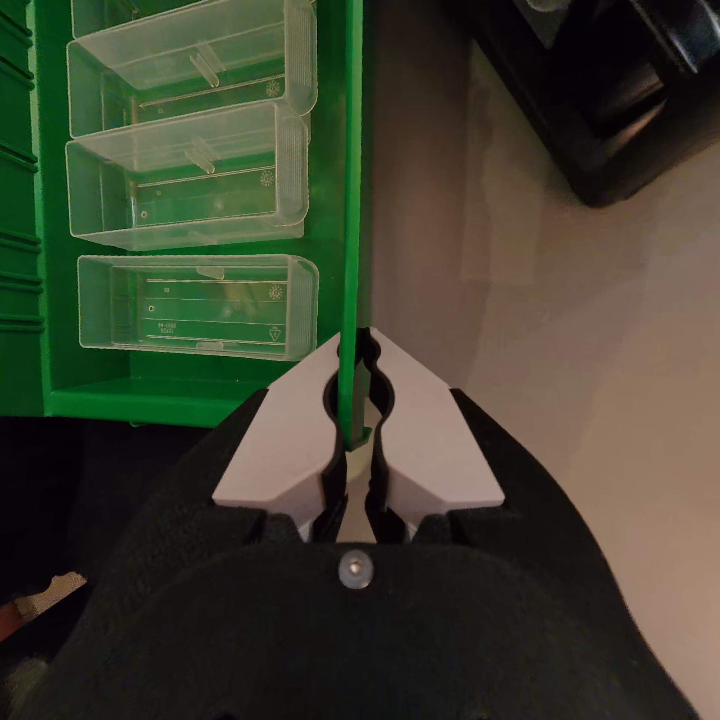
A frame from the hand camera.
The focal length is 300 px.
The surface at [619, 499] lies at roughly 16.6 centimeters from the camera.
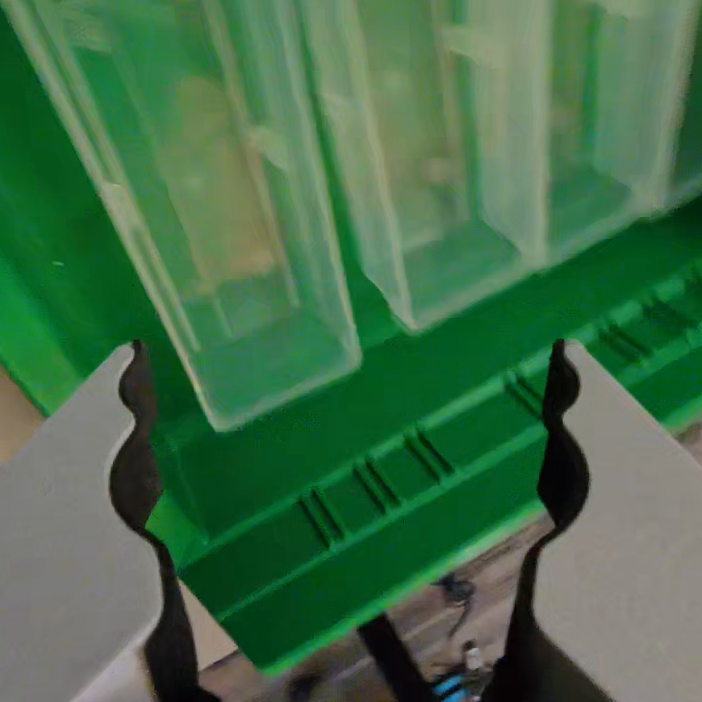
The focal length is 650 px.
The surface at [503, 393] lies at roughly 25.6 centimeters from the camera.
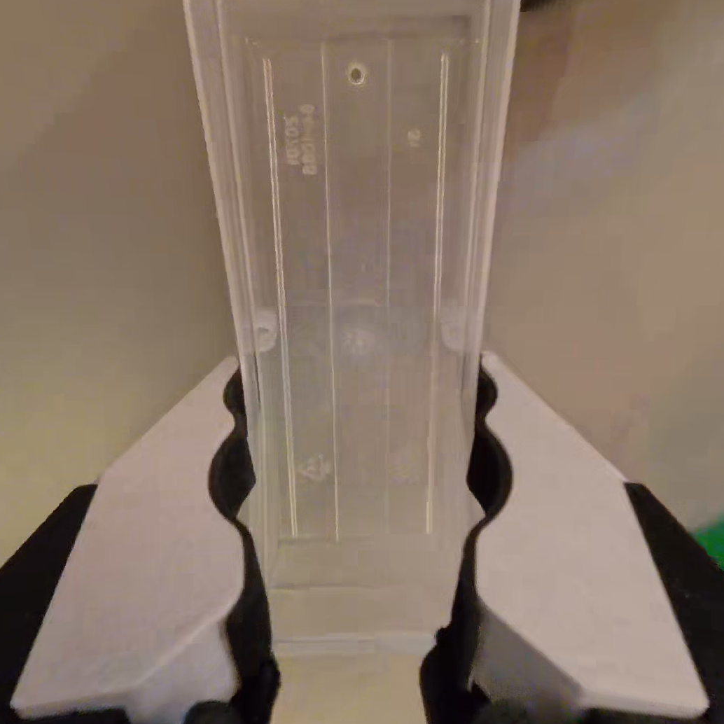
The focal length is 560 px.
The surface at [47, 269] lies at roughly 19.3 centimeters from the camera.
